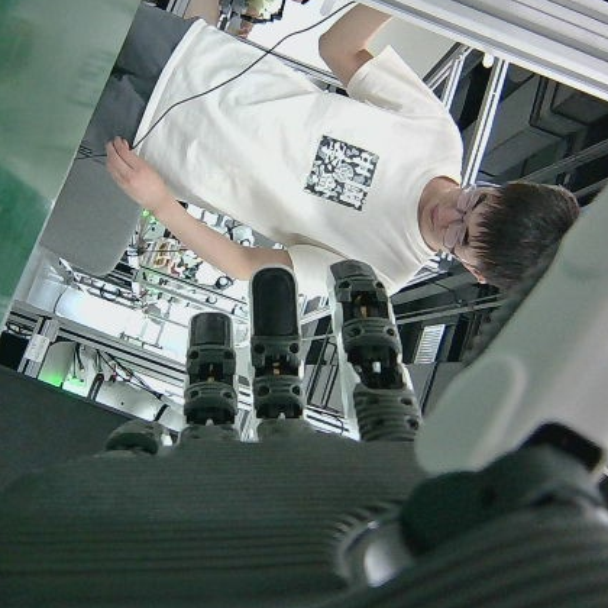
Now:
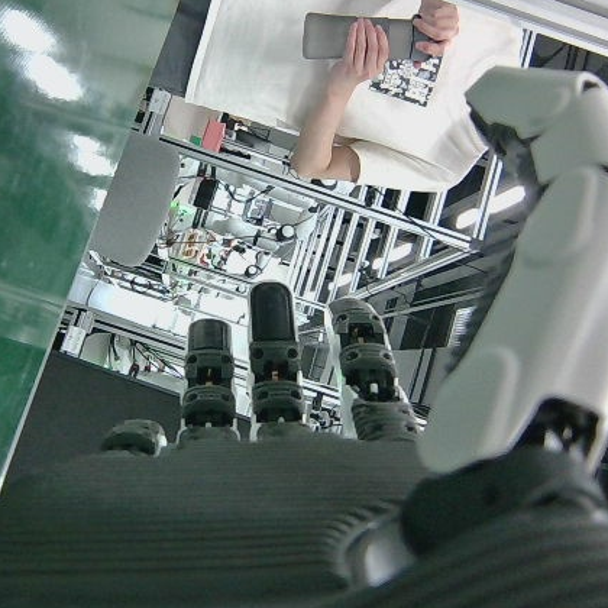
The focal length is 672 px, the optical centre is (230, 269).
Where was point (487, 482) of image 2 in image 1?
on the gripper
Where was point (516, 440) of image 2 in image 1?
on the gripper
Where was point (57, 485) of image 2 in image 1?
on the gripper
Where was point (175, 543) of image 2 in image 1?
on the gripper
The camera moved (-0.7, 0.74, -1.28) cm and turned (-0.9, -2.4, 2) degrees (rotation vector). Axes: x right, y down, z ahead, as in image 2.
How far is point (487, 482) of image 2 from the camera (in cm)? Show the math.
Same point in image 1: it moves with the camera, so can't triangulate
Depth by eye: about 7.0 cm
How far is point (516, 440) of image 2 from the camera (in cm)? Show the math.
Same point in image 1: it moves with the camera, so can't triangulate
Depth by eye: about 7.2 cm
